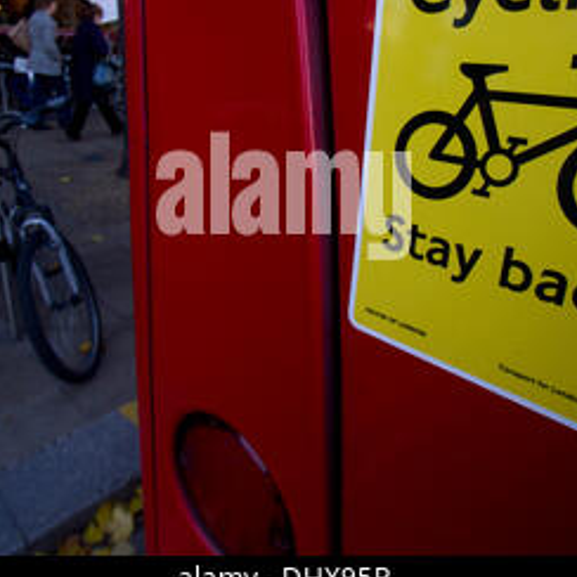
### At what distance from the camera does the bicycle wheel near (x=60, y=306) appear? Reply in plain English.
As far as I can tell, the bicycle wheel near (x=60, y=306) is 2.94 m from the camera.

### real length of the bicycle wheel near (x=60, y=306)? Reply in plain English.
The longest visible dimension of the bicycle wheel near (x=60, y=306) is 0.72 m.

